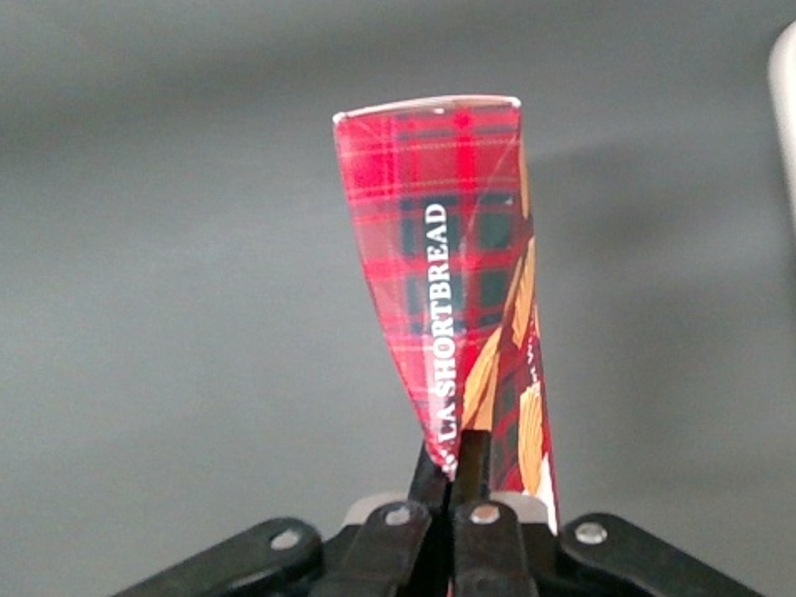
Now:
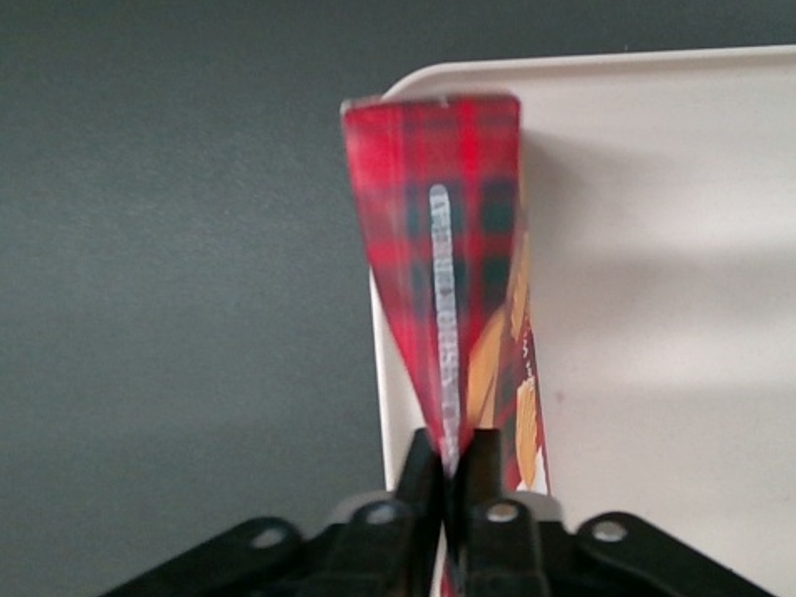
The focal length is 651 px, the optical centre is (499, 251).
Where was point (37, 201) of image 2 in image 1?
[573, 137]
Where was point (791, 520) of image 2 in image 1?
out of view
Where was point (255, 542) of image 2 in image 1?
on the gripper
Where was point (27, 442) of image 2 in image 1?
[586, 288]
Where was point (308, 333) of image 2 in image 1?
[749, 191]
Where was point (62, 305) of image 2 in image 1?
[596, 199]
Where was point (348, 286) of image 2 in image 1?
[770, 157]
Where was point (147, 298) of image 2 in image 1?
[648, 186]
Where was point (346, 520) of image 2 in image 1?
on the gripper
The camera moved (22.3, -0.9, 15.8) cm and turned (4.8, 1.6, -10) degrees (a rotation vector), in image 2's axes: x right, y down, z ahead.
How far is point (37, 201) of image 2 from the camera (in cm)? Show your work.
Same point in image 1: (573, 137)
Lens distortion: small
Corrected for the turn = (573, 137) rotated by (-4.8, -1.6, 10) degrees = (568, 205)
Disparity in x = 568 - 37 = 531 px
Pixels from centre = 568 - 499 = 69 px
Depth = (focal length · move right - pixels from centre · move ahead) / disparity = (651 · 22.3 - 69 · 15.8) / 531 = (14517.3 - 1090.2) / 531 = 13427.1 / 531 = 25.3 cm
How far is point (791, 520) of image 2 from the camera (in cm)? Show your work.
Same point in image 1: out of view, so can't triangulate
Estimated depth ≈ 26.1 cm
